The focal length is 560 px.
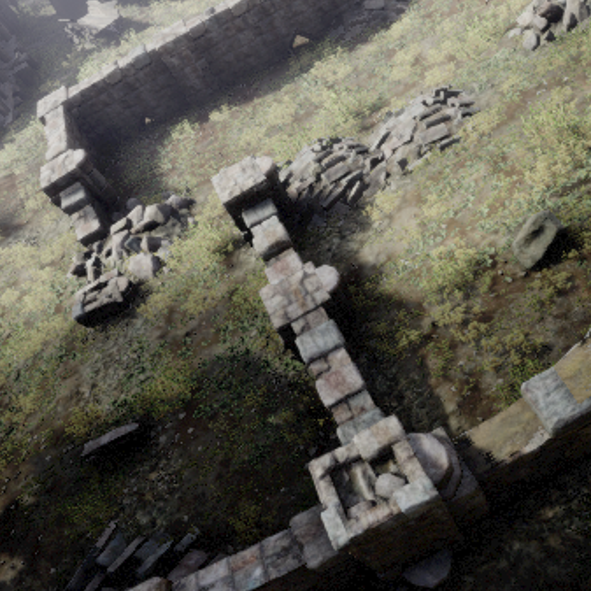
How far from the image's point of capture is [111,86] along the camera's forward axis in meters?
22.4

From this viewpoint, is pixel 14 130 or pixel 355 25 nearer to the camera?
pixel 355 25

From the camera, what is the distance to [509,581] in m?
7.45

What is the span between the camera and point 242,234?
1541 cm

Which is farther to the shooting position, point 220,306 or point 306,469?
point 220,306

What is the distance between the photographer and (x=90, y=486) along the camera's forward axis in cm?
1200

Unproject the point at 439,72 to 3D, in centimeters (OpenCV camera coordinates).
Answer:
(436, -651, 1720)

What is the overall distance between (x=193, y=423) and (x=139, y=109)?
15074mm

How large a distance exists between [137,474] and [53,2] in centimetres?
3336

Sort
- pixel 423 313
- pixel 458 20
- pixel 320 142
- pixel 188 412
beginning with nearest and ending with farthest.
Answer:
1. pixel 423 313
2. pixel 188 412
3. pixel 320 142
4. pixel 458 20

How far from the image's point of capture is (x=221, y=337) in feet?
45.7

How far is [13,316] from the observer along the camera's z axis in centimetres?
1785

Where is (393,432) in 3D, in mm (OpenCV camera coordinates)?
(1293, 1802, 7058)

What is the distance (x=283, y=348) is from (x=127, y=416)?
392 centimetres

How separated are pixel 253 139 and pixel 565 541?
15.7 metres

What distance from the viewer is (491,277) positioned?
11274 millimetres

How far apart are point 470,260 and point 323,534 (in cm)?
699

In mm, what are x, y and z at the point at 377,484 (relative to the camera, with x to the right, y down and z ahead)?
(1029, 2358, 6644)

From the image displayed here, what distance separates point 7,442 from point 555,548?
40.9 ft

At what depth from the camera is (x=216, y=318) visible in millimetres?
14415

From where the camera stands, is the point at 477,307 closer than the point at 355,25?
Yes

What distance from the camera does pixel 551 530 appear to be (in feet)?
25.2

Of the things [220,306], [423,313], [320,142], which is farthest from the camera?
[320,142]
